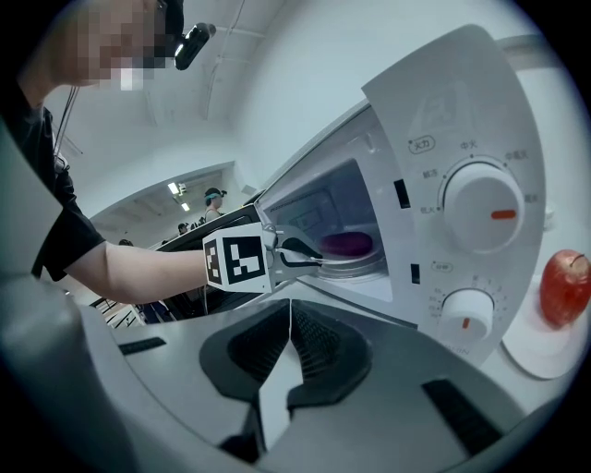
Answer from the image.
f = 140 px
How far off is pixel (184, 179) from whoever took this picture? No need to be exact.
198 cm from the camera.
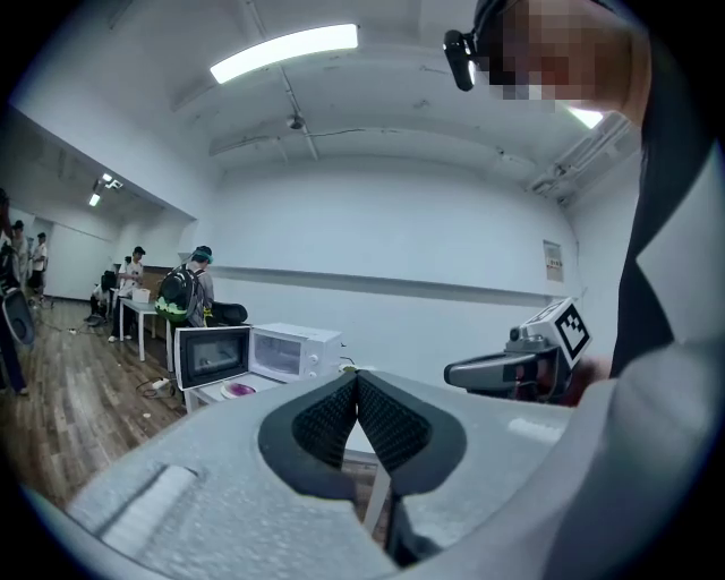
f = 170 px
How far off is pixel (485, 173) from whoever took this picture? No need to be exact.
181 cm from the camera.
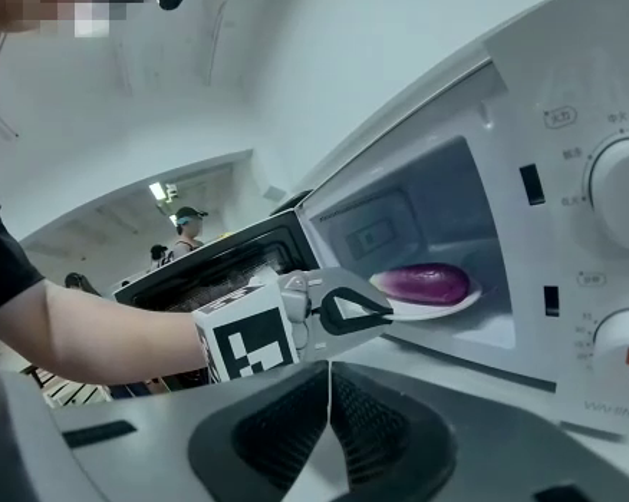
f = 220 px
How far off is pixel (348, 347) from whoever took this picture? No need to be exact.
21 cm from the camera.
